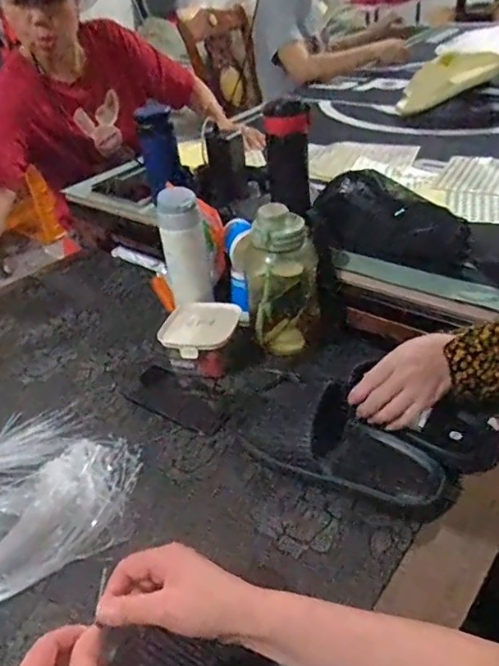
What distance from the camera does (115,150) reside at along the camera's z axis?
4.422ft

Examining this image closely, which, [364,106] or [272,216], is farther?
[364,106]

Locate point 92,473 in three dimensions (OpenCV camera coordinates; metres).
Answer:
(-0.186, 0.166, 0.656)

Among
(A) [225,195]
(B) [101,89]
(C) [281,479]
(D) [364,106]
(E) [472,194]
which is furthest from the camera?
(D) [364,106]

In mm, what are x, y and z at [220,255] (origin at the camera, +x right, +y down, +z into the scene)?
(-48, -127, 905)

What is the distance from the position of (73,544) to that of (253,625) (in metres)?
0.253

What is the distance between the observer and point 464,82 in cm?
118.8

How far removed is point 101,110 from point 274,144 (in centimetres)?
61.3

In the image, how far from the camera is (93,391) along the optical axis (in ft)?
2.662

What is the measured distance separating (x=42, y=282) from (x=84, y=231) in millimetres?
208

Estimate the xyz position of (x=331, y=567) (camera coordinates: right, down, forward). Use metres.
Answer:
(0.082, 0.234, 0.552)

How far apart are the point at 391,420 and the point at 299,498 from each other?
0.141m

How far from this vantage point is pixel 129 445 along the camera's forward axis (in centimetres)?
69.7

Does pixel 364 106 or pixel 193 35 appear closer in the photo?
pixel 364 106

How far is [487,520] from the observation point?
56.5 cm

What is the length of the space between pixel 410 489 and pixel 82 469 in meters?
0.378

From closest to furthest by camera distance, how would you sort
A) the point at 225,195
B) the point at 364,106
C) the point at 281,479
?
the point at 281,479 → the point at 225,195 → the point at 364,106

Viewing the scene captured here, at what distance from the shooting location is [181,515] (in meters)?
0.618

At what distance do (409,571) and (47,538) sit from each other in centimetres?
37.8

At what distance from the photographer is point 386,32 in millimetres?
1858

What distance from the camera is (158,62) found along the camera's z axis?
4.545 feet

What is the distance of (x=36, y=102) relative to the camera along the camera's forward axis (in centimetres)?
123.7
